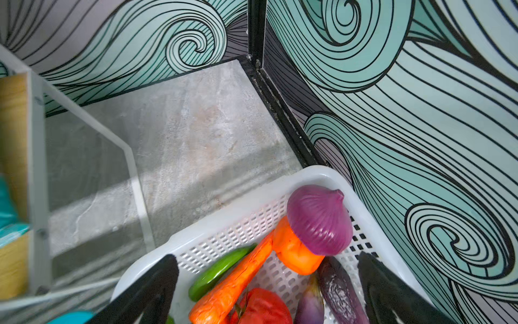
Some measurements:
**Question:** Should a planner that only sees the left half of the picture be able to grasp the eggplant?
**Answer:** no

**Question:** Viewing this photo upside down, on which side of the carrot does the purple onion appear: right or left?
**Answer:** left

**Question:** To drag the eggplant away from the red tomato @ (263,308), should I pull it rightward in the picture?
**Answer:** yes

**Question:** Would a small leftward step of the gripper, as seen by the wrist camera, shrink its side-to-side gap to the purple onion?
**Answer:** no

